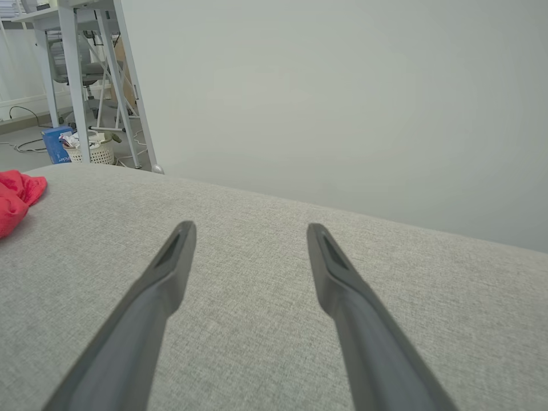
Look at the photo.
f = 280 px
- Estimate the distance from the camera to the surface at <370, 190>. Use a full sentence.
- From the viewpoint of this photo, the surface at <370, 190> is 0.500 metres away.
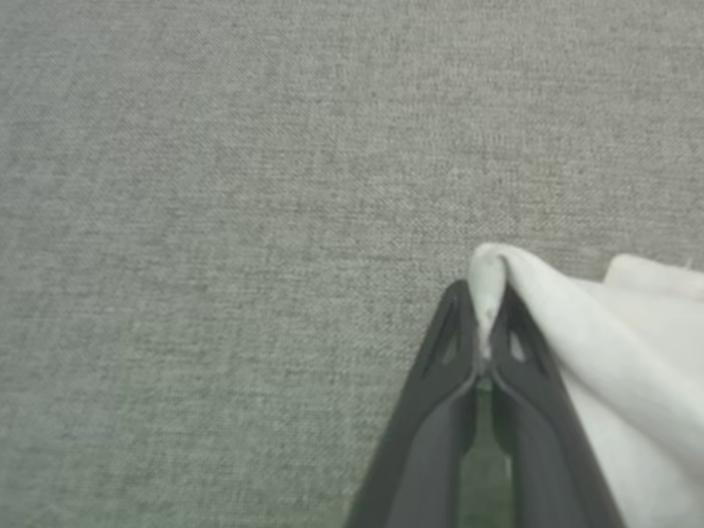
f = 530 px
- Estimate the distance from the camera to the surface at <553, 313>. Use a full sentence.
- From the viewpoint of this photo, the surface at <553, 313> is 0.083 metres away.
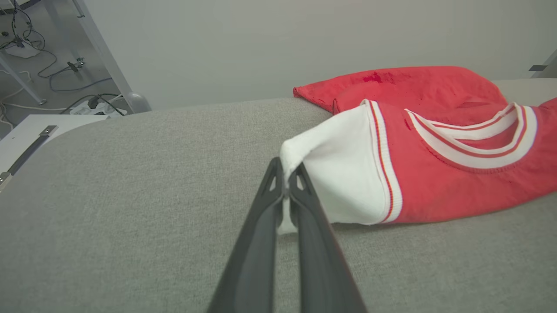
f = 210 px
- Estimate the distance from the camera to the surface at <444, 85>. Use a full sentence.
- From the viewpoint of this photo, the surface at <444, 85> is 0.324 metres away.
